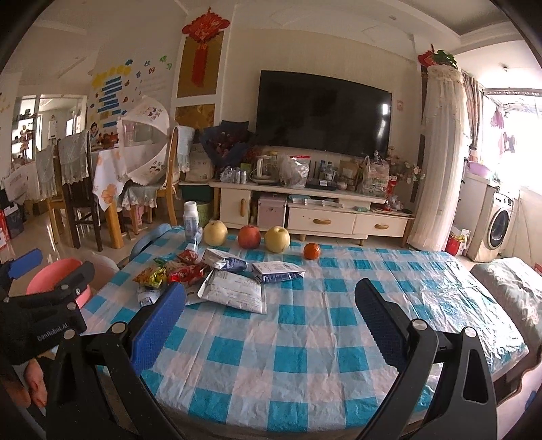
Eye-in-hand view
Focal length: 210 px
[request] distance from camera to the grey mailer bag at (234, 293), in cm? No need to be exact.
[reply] 40 centimeters.
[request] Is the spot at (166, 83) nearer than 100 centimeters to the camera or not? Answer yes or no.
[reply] No.
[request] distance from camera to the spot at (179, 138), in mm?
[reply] 1347 millimeters.
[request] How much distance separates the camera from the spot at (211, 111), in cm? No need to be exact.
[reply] 163 centimeters.
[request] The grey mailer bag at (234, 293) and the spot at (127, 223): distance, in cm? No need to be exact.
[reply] 184 centimeters.
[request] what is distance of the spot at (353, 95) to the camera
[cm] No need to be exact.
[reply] 147 centimeters.
